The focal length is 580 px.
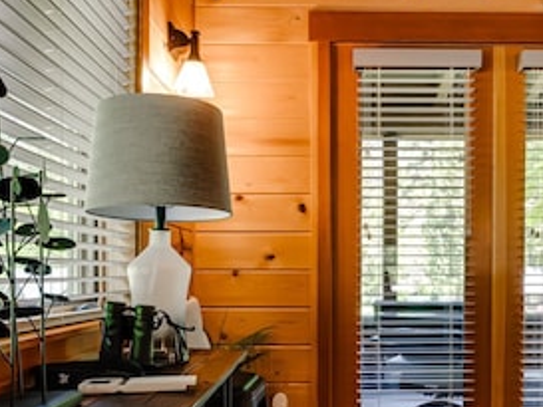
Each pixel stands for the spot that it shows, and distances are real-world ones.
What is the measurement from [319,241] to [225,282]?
1.55 feet

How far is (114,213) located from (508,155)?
5.94 ft

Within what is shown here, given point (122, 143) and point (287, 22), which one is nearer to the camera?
point (122, 143)

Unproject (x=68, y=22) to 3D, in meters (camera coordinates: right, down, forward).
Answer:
(-0.56, -0.49, 1.80)

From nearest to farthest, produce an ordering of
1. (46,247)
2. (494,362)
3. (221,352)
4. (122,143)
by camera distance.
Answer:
(46,247) < (122,143) < (221,352) < (494,362)

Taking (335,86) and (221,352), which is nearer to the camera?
(221,352)

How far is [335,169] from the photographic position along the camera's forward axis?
2.71 m

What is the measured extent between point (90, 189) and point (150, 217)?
282mm

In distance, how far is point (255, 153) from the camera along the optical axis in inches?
109

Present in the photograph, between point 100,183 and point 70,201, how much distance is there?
35 cm

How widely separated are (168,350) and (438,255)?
4.79 feet

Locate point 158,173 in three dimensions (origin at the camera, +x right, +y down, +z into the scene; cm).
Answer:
(-27, -6, 147)

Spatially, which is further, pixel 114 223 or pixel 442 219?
pixel 442 219

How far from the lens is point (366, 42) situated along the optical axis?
2767mm

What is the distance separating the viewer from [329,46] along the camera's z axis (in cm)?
277

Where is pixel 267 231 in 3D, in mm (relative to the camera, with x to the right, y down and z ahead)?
(-11, 139, 2712)

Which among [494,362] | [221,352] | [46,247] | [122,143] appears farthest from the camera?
[494,362]

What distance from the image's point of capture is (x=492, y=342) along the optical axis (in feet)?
8.30

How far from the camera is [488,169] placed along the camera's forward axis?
8.64ft

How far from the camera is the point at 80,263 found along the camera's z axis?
1.74m

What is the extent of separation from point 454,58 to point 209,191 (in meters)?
1.63

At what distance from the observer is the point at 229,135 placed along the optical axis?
278 centimetres

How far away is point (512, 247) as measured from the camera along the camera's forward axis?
101 inches
